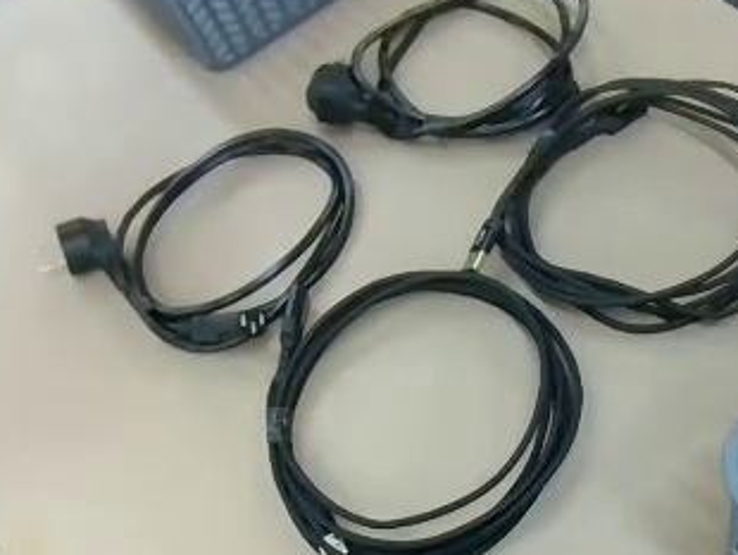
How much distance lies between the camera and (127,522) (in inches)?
18.15

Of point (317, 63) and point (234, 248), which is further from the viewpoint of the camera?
point (317, 63)

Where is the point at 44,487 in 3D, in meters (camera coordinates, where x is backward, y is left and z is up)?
(-0.491, 0.201, -0.120)

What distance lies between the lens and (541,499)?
40.1 centimetres

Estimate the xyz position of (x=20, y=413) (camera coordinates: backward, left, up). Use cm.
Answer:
(-52.7, 22.9, -8.1)

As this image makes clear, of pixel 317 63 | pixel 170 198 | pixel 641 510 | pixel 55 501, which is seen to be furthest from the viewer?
pixel 317 63

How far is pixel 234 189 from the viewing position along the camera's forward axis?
572 millimetres

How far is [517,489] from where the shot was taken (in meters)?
0.39

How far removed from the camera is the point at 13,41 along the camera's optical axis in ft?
2.56

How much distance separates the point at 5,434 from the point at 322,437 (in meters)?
0.22

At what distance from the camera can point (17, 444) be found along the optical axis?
0.51m

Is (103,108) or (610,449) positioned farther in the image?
(103,108)

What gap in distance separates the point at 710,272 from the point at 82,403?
14.76 inches

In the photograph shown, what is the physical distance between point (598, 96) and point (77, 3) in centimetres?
52.0

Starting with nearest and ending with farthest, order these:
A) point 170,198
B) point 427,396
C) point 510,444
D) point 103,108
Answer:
point 510,444, point 427,396, point 170,198, point 103,108

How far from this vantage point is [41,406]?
1.721ft

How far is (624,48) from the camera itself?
54.9cm

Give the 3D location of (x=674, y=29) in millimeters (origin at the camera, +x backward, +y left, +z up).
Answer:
(-548, -202, 175)

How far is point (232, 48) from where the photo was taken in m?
0.63

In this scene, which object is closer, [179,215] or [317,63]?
[179,215]

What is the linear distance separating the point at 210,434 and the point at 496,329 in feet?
0.56

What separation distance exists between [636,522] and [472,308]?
0.492 feet

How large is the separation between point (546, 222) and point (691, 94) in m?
0.12
